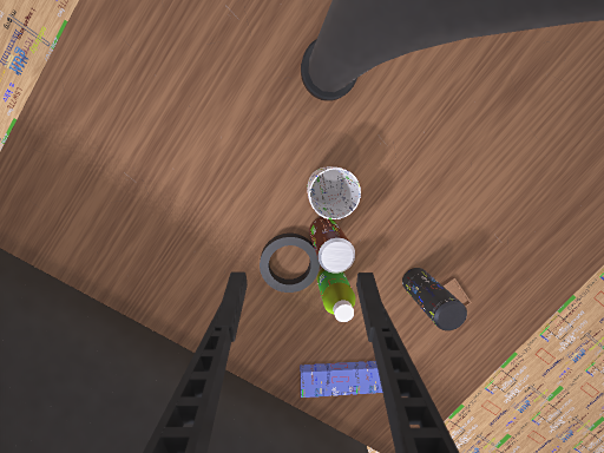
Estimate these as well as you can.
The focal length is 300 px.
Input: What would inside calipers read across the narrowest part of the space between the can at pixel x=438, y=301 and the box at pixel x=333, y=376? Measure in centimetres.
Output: 16.7
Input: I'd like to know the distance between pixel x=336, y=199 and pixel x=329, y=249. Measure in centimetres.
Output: 13.6
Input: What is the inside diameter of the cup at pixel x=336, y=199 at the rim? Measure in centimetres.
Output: 7.2
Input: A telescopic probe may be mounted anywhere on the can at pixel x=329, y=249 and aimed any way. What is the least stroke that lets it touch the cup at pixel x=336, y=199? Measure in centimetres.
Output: 1.7
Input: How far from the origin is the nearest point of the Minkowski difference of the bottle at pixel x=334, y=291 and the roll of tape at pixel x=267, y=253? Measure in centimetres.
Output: 0.8
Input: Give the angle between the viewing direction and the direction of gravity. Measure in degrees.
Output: 16
